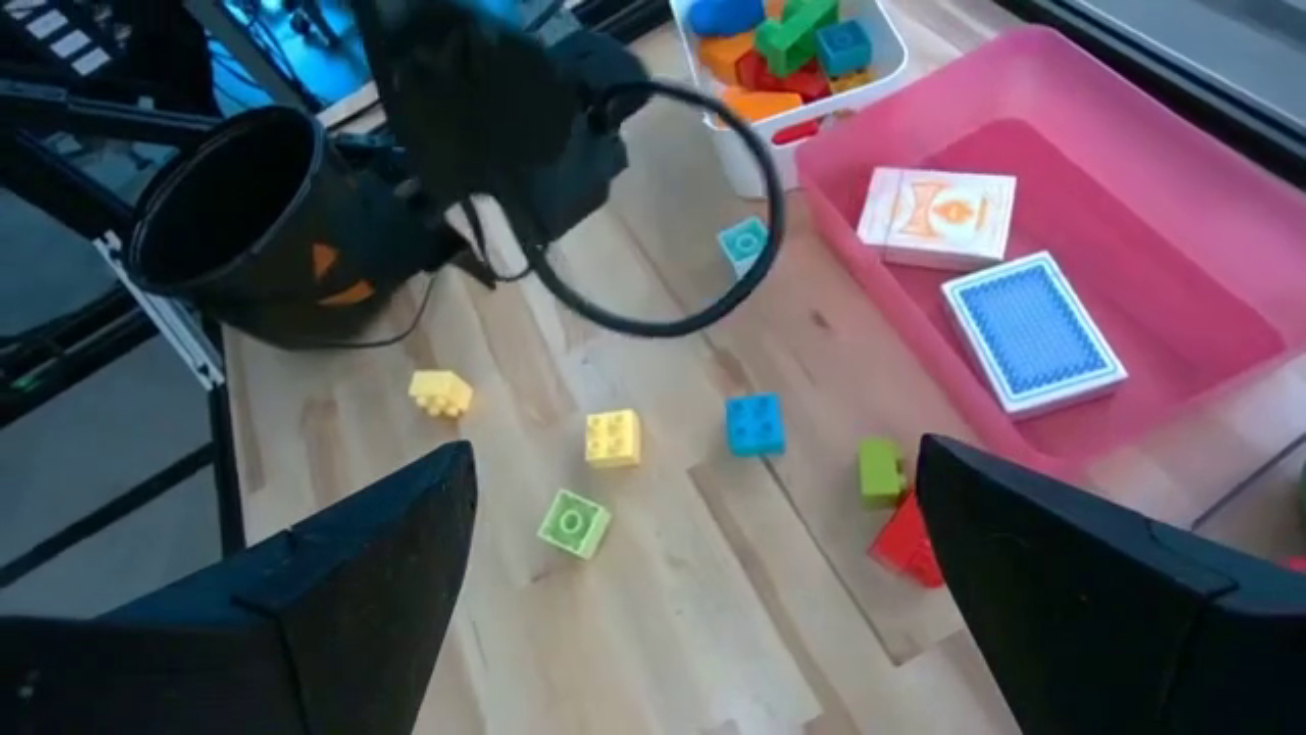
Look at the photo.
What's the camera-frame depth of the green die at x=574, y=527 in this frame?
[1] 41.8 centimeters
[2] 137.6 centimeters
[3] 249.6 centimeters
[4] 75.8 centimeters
1
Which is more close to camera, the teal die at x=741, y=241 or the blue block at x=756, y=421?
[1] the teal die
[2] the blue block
2
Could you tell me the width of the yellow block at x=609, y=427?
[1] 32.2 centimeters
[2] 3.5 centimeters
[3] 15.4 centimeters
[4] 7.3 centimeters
2
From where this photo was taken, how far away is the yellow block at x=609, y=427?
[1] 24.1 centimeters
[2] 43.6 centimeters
2
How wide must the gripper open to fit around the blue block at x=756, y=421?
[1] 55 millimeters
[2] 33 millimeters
2
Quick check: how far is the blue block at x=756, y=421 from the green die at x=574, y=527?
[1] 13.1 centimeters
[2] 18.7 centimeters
1
